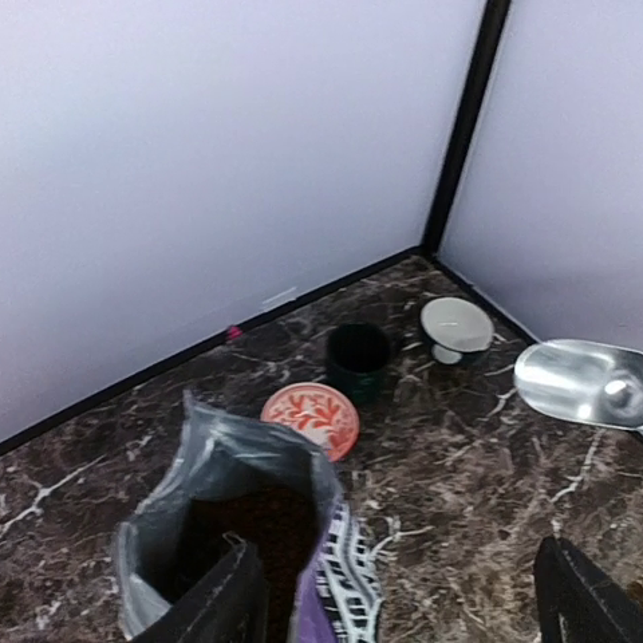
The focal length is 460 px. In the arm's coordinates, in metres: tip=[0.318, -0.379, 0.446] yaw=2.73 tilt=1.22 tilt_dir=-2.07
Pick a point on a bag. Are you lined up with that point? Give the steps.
Bag: at (229, 456)
Spot straight below the gripper: below the image
Offset right in the image ≈ -0.079 m
Offset up in the image ≈ 0.116 m
Image right, in the arm's axes = (cos(yaw), sin(yaw)) = (cos(2.73), sin(2.73)) = (-0.916, 0.400)
Image up, in the arm's axes = (-sin(yaw), cos(yaw)) = (-0.400, -0.916)
Move = offset right * image right + offset up * image up = -0.079 * (-0.916, 0.400) + 0.116 * (-0.400, -0.916) = (0.026, -0.138) m
New position = tip + move = (0.318, -0.379) + (0.026, -0.138) = (0.344, -0.517) m
Distance to move = sqrt(0.026^2 + (-0.138)^2) = 0.140 m
Lined up (within 0.02 m)? 0.140 >= 0.02, so no
